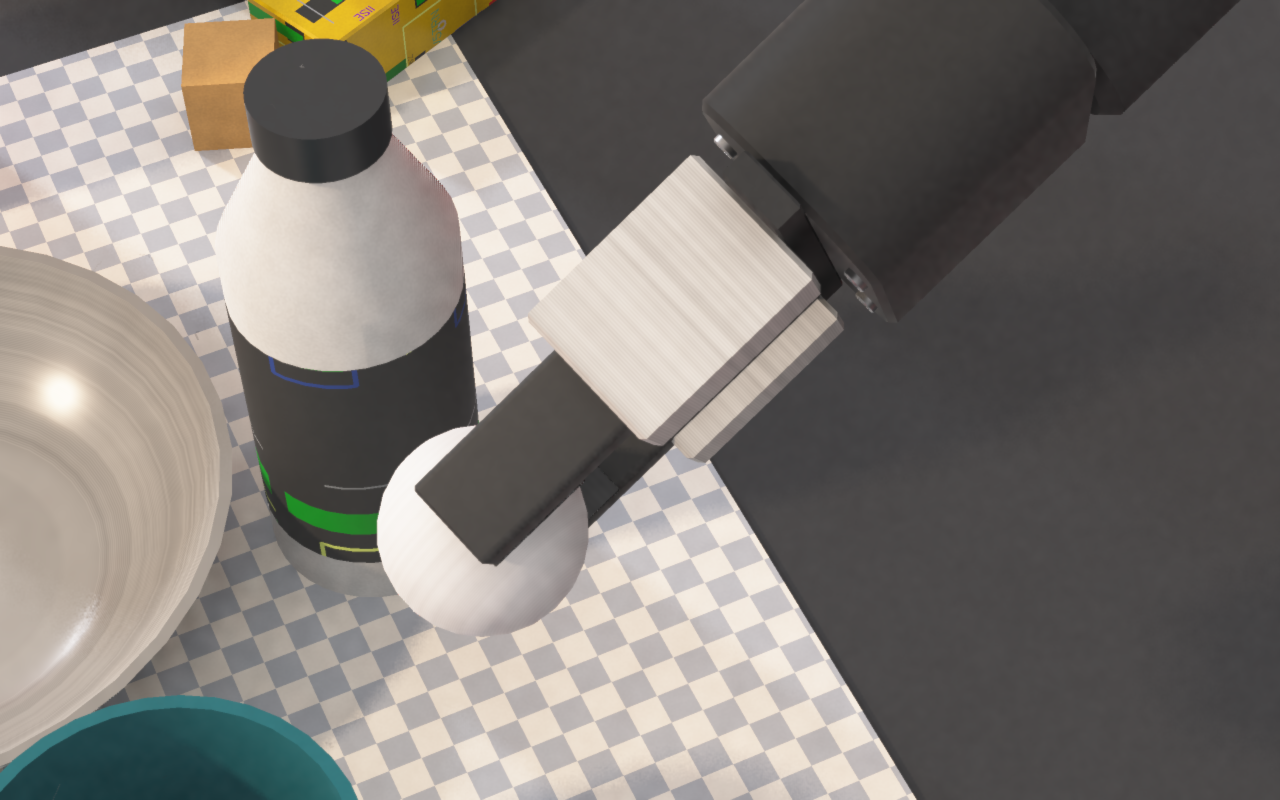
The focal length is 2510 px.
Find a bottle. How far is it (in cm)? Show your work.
Pixel: (340, 305)
Edge pixels: (231, 330), (467, 304)
Span in the image = √((467 - 231)² + (330 - 304)²) = 237 px
Real span ≈ 5.3 cm
Depth = focal length · real span / span in the image = 2510 · 5.3 / 237 = 56.1 cm
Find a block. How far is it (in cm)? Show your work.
Pixel: (222, 78)
Edge pixels: (227, 21), (234, 148)
Span in the image = √((234 - 227)² + (148 - 21)²) = 127 px
Real span ≈ 3.6 cm
Depth = focal length · real span / span in the image = 2510 · 3.6 / 127 = 71.1 cm
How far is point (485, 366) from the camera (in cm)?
66.8
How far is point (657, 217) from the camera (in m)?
0.430
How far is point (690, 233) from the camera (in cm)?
42.9
